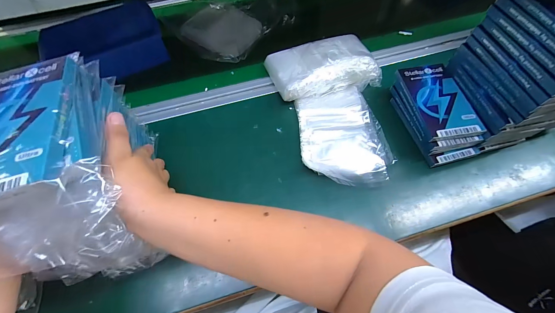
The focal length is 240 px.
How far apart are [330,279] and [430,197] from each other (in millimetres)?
239

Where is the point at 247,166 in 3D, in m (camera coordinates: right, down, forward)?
(-0.046, 0.016, 0.367)

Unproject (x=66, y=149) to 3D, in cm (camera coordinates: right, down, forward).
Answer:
(-17.1, -0.6, 19.2)

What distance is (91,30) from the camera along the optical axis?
47.9 centimetres

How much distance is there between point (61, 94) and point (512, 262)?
2.404 feet

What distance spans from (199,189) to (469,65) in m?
0.43

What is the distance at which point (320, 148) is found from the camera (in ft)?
1.23

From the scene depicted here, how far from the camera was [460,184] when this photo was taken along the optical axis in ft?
1.16

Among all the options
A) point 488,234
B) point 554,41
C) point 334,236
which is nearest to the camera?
point 334,236

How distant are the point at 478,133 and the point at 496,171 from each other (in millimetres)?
84

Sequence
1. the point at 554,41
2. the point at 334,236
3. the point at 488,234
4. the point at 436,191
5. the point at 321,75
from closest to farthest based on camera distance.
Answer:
the point at 334,236 → the point at 554,41 → the point at 436,191 → the point at 321,75 → the point at 488,234

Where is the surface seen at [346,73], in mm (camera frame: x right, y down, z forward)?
(117, -141, 403)

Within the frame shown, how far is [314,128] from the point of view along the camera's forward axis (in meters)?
0.39

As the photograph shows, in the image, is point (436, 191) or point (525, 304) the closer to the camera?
point (436, 191)

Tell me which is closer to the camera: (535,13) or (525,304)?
(535,13)

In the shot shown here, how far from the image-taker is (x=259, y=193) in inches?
13.69

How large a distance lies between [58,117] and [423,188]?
43.4 centimetres

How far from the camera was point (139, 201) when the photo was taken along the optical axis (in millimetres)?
206

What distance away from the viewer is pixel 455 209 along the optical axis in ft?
1.09

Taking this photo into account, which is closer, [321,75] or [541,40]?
[541,40]

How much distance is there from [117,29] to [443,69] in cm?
63.2

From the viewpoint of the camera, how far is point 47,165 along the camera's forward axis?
0.566 feet

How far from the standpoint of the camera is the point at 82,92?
0.23 meters
